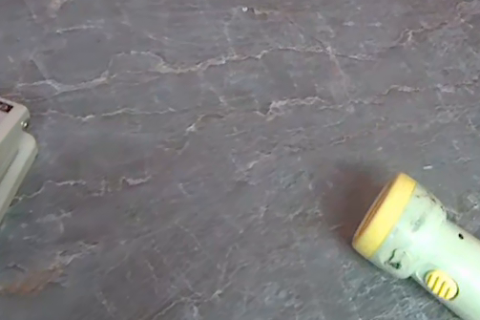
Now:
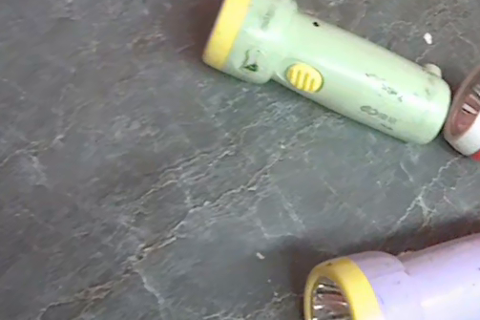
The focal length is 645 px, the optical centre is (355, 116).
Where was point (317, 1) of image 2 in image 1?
[462, 202]
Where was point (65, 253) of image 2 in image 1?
out of view
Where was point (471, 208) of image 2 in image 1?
out of view
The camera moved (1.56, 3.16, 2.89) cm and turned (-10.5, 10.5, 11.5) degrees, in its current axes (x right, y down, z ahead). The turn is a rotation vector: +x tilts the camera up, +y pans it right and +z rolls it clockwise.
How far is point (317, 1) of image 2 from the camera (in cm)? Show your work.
Same point in image 1: (462, 202)
Lens distortion: small, but non-square pixels can throw off triangulation
Estimated depth ≈ 37.0 cm
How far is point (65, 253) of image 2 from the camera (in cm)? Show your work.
Same point in image 1: out of view, so can't triangulate
Estimated depth ≈ 25.2 cm
